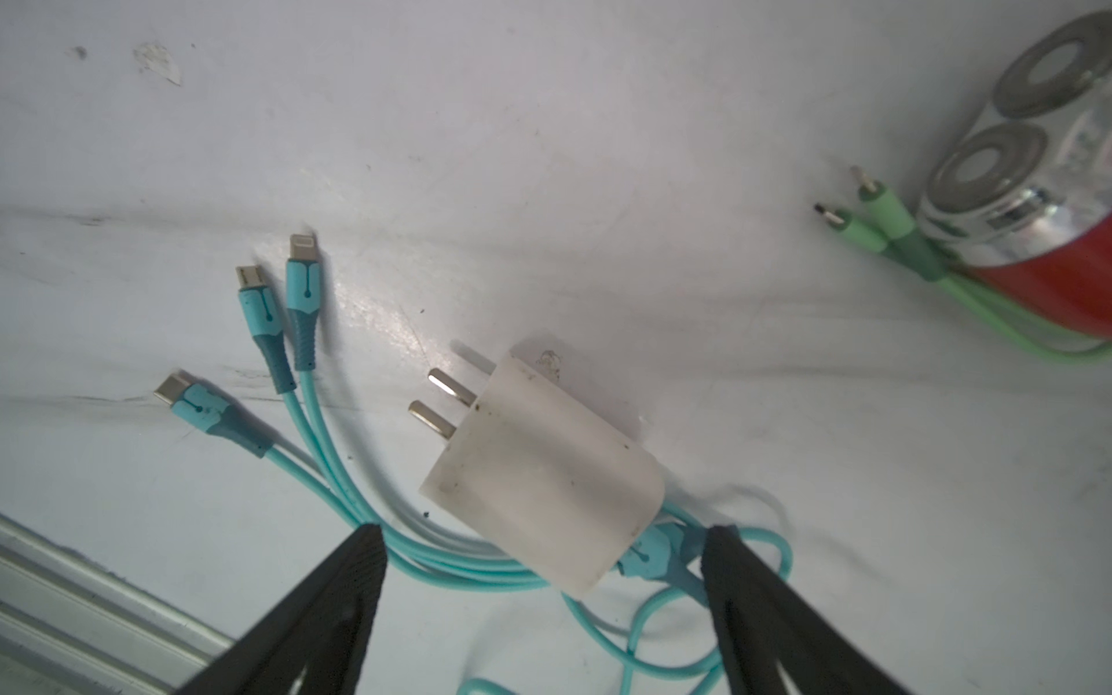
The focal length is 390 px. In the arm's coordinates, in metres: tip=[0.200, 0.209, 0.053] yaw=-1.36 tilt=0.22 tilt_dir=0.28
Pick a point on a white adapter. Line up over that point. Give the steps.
White adapter: pixel (553, 486)
Going straight down, the gripper lands at: (546, 505)
Offset right in the image ≈ 0.001 m
Offset up in the image ≈ 0.006 m
Image right, in the arm's axes = (cos(yaw), sin(yaw)) = (cos(-1.36), sin(-1.36)) = (0.209, -0.978)
Image up, in the arm's axes = (-sin(yaw), cos(yaw)) = (0.978, 0.209)
Move = offset right × image right + offset up × image up = 0.001 × (0.209, -0.978) + 0.006 × (0.978, 0.209) = (0.006, 0.000) m
New position = tip + move = (0.200, 0.209) + (0.006, 0.000) = (0.206, 0.209) m
Length of the move = √(0.006² + 0.000²) = 0.006 m
Lined up before the move (within 0.02 m)? 0.006 < 0.02, so yes
